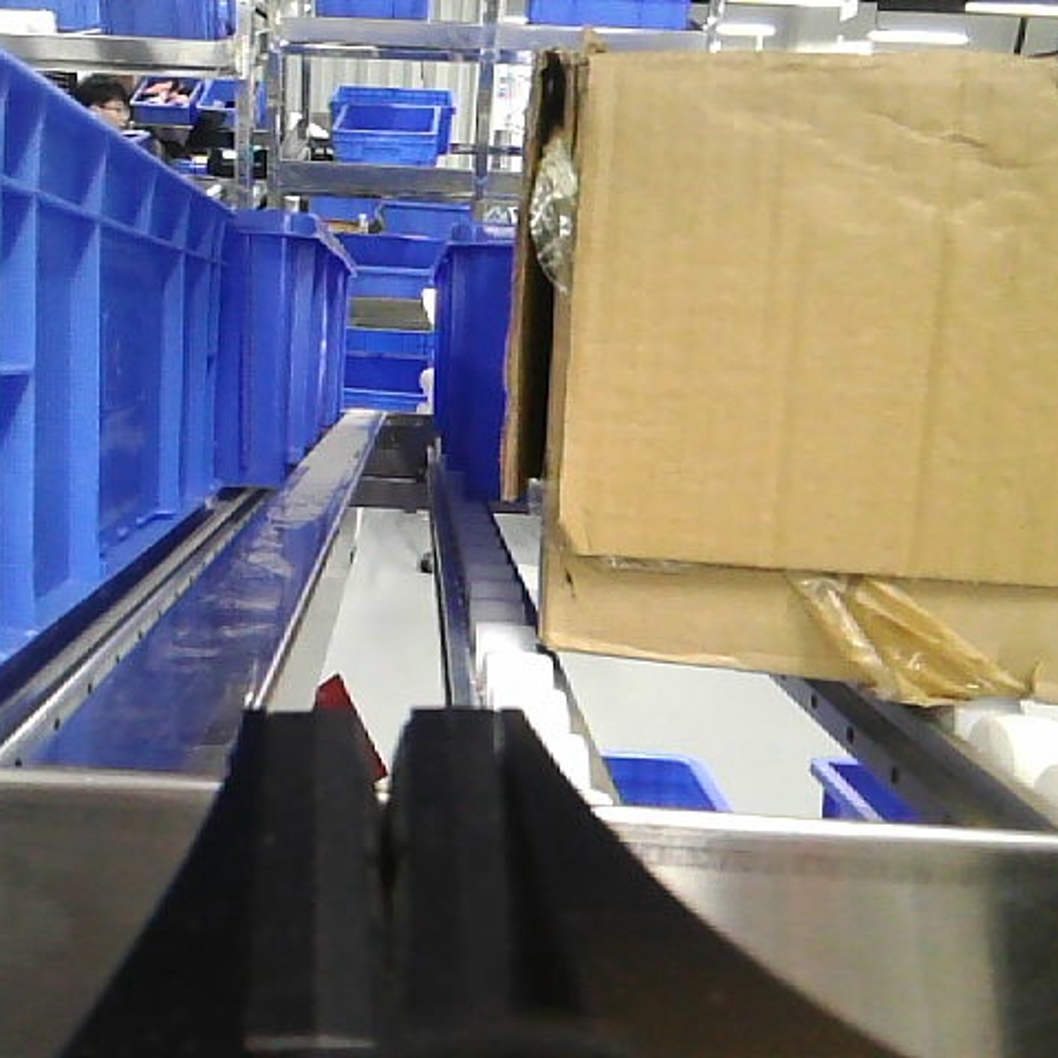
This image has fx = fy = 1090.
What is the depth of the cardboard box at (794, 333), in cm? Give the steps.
Real size ≈ 19.1 cm
Edge pixels: (794, 56), (794, 675)
Size in the image = 675 − 56 = 619 px
Distance = focal length × real size ÷ size in the image = 1090 × 19.1 ÷ 619 = 33.6 cm
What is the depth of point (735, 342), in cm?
33.4
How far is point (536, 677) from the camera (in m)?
0.352
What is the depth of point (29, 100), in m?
0.291
